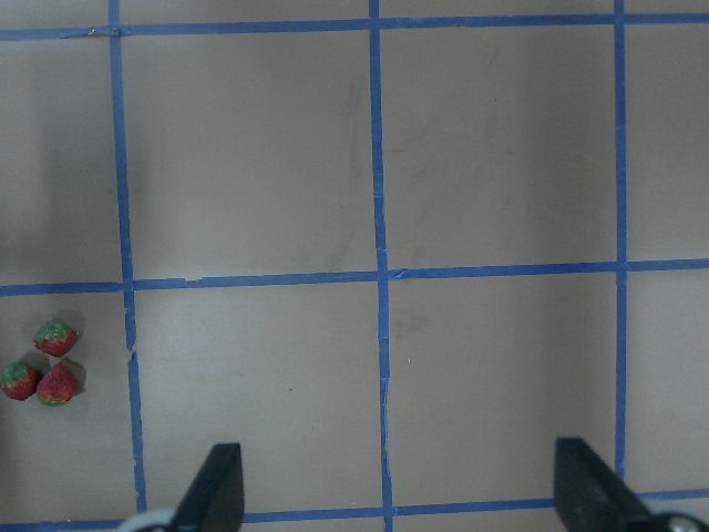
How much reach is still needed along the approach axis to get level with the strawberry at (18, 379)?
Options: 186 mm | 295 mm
295 mm
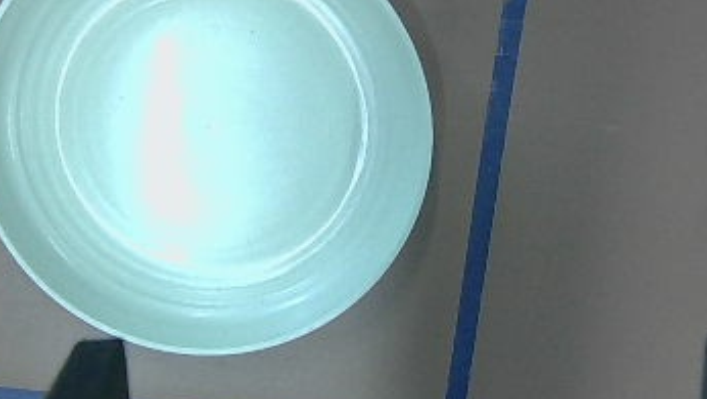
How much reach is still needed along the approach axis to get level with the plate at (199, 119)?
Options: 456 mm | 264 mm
264 mm
